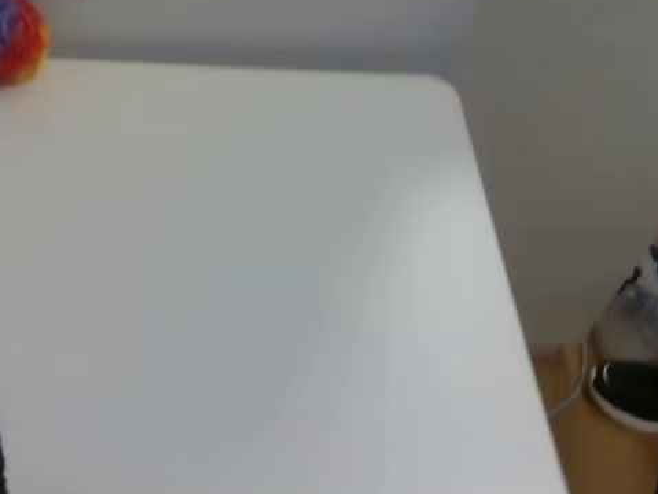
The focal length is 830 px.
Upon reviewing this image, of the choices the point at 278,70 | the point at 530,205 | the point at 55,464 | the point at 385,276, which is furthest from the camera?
the point at 530,205

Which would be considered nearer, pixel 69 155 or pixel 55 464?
pixel 55 464

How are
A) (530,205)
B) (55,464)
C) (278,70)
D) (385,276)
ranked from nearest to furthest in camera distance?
(55,464) < (385,276) < (278,70) < (530,205)

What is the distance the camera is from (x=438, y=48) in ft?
2.62

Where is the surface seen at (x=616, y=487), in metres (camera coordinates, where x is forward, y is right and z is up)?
(1.439, 0.487, -0.410)

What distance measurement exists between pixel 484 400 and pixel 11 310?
308 mm

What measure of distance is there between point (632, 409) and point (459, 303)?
3.460ft

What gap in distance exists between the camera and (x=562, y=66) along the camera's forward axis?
87.6 centimetres

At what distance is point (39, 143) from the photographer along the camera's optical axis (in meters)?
0.65

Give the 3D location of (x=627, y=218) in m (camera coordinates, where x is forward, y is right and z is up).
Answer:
(1.127, 0.398, 0.038)

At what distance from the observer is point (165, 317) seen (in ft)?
1.80

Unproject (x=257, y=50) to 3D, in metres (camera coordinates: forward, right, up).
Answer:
(0.768, -0.066, 0.181)

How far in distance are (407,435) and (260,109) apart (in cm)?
32.1

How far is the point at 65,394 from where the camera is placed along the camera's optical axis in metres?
0.50

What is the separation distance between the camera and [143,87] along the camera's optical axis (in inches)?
27.87

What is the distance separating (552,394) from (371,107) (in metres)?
0.99

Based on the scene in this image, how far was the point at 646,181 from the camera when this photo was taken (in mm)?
1062

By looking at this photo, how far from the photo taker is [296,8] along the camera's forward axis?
73.8 centimetres

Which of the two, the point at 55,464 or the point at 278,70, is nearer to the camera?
the point at 55,464

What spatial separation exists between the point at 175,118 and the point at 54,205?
0.433ft

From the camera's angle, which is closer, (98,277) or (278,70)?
(98,277)

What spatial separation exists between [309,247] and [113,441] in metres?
0.20

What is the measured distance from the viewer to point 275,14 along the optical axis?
741mm
